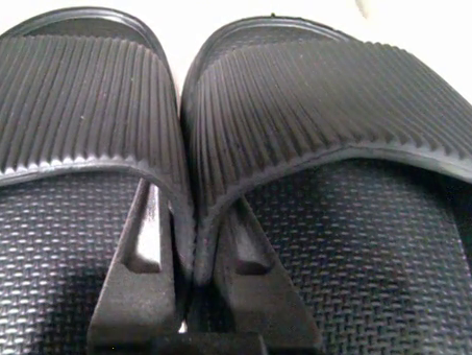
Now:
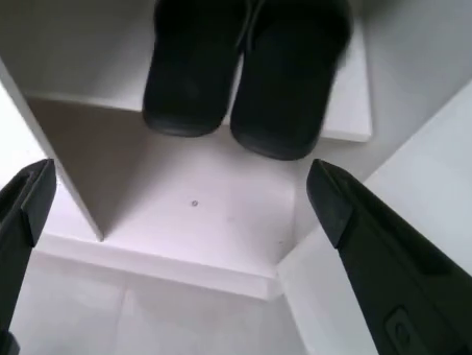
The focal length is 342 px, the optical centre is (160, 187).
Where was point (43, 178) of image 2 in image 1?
on the gripper
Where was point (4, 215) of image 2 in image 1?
on the gripper
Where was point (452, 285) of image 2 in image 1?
on the gripper
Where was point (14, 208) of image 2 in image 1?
on the gripper
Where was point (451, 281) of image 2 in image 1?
on the gripper
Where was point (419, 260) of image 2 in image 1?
on the gripper
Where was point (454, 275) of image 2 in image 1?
on the gripper
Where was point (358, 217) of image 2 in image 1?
on the gripper
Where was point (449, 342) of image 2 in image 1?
on the gripper
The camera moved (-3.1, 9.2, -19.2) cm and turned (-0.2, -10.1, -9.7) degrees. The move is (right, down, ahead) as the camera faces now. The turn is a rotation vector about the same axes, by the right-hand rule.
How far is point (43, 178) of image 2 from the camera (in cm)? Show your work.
Match in image 1: it moves with the camera, so can't triangulate
Depth by eye ≈ 11.8 cm
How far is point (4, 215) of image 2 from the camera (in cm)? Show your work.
Match in image 1: it moves with the camera, so can't triangulate
Depth by eye ≈ 9.5 cm
